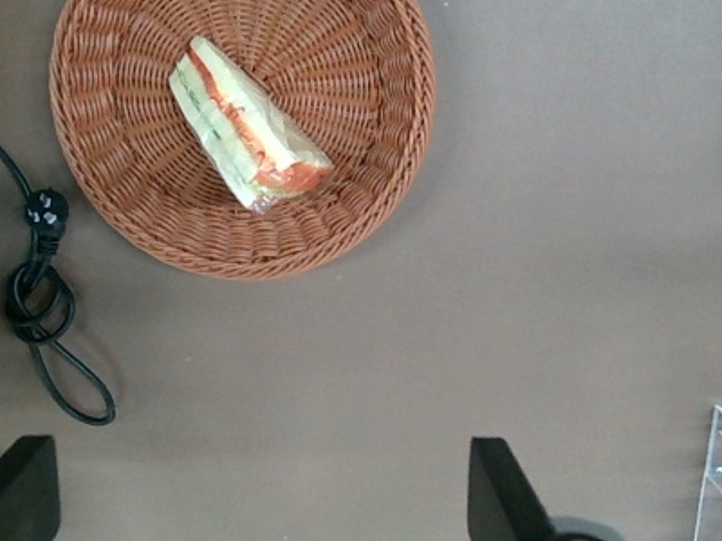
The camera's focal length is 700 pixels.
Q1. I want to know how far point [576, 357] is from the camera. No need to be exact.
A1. Approx. 0.67 m

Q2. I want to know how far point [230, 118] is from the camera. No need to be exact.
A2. Approx. 0.49 m

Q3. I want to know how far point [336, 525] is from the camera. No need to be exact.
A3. Approx. 0.71 m

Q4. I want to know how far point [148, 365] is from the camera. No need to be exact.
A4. Approx. 0.64 m

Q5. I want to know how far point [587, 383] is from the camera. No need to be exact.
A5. Approx. 0.67 m

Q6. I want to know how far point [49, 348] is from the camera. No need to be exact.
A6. Approx. 0.63 m

